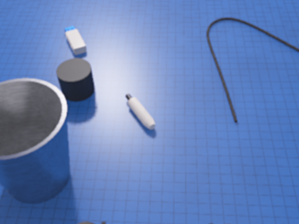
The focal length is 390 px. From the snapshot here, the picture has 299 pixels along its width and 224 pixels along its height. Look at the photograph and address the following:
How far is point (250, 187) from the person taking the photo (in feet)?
1.063

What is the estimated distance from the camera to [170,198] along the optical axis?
31.9 centimetres

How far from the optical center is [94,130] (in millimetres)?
373

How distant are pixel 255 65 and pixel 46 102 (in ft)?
0.769

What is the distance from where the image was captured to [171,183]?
32.9cm

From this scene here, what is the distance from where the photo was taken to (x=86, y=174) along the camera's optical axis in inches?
13.31

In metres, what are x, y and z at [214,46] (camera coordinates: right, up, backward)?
(0.074, 0.075, -0.455)

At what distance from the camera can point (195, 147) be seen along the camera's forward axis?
35.5 centimetres

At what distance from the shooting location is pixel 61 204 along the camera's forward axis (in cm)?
31.8

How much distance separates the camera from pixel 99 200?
319 millimetres

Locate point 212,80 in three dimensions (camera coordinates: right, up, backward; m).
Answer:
(0.066, 0.033, -0.416)

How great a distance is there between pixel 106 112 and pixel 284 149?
0.172 metres

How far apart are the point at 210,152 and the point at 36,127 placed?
15.7 centimetres

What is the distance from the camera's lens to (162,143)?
36.0 centimetres

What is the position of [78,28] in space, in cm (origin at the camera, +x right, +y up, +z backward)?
(-9.0, 10.7, -49.3)
